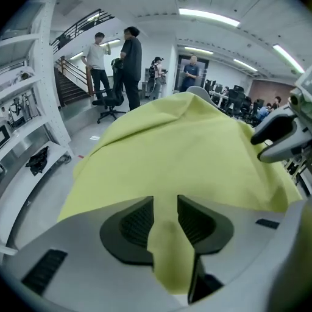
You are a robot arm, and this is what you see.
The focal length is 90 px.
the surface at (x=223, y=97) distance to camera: 6.9 feet.
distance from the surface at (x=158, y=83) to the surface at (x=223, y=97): 6.8 feet.
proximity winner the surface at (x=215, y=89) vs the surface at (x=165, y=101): The surface at (x=165, y=101).
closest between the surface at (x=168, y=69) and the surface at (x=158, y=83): The surface at (x=158, y=83).
